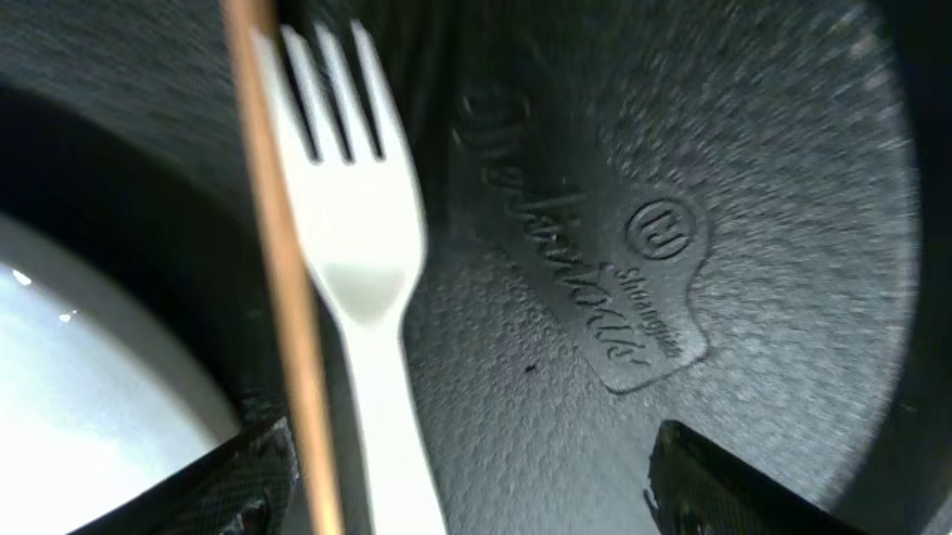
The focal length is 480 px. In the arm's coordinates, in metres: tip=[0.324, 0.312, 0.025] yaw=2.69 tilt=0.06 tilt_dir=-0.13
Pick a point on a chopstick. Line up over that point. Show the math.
Chopstick: at (243, 21)
Going straight down, the gripper lands at: (478, 353)
Offset right in the picture: about -0.043 m
Offset up in the picture: about 0.075 m
Picture right, in the arm's axes = (cos(yaw), sin(yaw)) = (cos(2.69), sin(2.69)) = (-0.900, 0.436)
Picture up, in the arm's axes = (-sin(yaw), cos(yaw)) = (-0.436, -0.900)
Move = offset right * picture right + offset up * picture up = -0.043 * (-0.900, 0.436) + 0.075 * (-0.436, -0.900) = (0.006, -0.086) m
New position = tip + move = (0.324, 0.312) + (0.006, -0.086) = (0.330, 0.226) m
Length of the move = sqrt(0.006^2 + (-0.086)^2) = 0.086 m
Lined up before moving (within 0.02 m)? 0.086 >= 0.02, so no
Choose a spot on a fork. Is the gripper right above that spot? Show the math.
Fork: at (351, 192)
Going straight down, the gripper lands at: (478, 353)
Offset right in the picture: about -0.025 m
Offset up in the picture: about 0.045 m
Picture right, in the arm's axes = (cos(yaw), sin(yaw)) = (cos(2.69), sin(2.69)) = (-0.900, 0.436)
Picture up, in the arm's axes = (-sin(yaw), cos(yaw)) = (-0.436, -0.900)
Move = offset right * picture right + offset up * picture up = -0.025 * (-0.900, 0.436) + 0.045 * (-0.436, -0.900) = (0.003, -0.051) m
New position = tip + move = (0.324, 0.312) + (0.003, -0.051) = (0.327, 0.261) m
Length of the move = sqrt(0.003^2 + (-0.051)^2) = 0.051 m
Lined up (within 0.02 m)? 0.051 >= 0.02, so no
